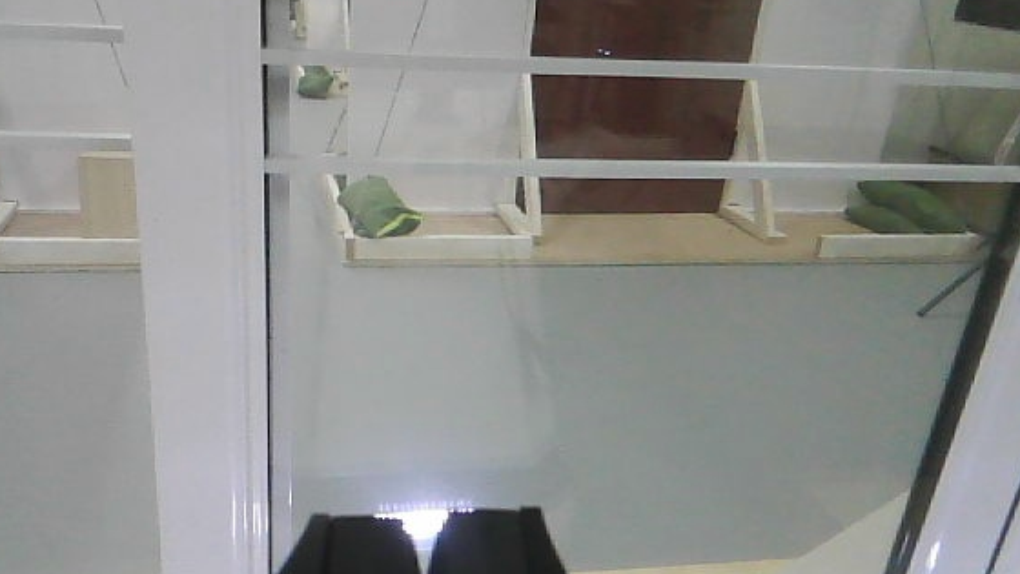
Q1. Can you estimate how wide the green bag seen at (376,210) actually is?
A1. about 4 cm

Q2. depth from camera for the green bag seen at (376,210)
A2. about 58 cm

